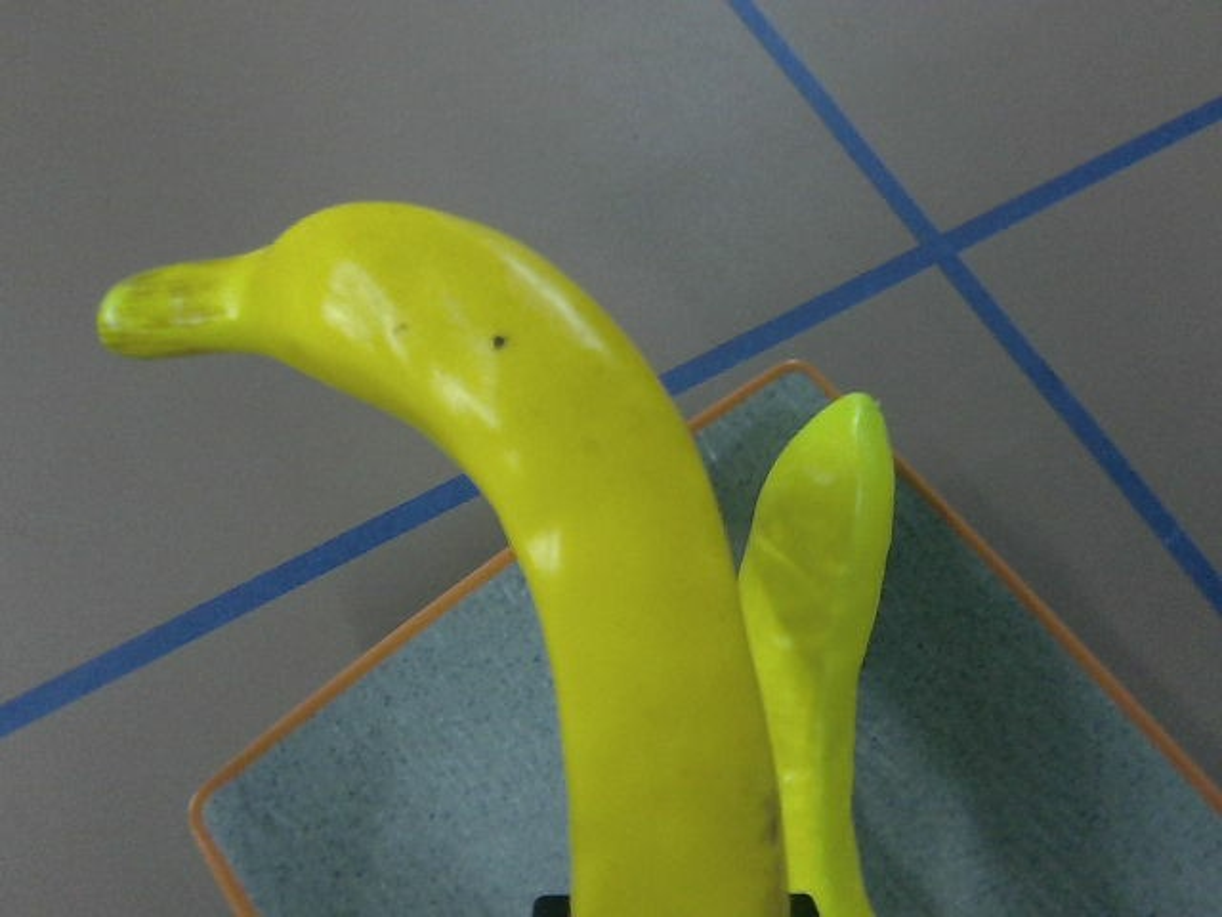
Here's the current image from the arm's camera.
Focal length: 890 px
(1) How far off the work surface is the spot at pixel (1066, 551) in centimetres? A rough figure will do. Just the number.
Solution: 0
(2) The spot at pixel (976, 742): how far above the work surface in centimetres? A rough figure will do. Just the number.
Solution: 5
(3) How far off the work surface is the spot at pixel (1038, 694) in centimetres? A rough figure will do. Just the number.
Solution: 6
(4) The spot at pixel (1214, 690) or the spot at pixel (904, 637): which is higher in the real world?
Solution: spot at pixel (904, 637)
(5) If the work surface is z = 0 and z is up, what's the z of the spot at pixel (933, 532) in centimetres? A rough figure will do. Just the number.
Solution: 6
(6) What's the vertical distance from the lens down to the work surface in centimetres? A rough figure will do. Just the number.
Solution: 30
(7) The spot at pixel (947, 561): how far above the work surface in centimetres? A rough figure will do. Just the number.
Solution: 6
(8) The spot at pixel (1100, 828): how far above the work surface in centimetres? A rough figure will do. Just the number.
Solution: 5
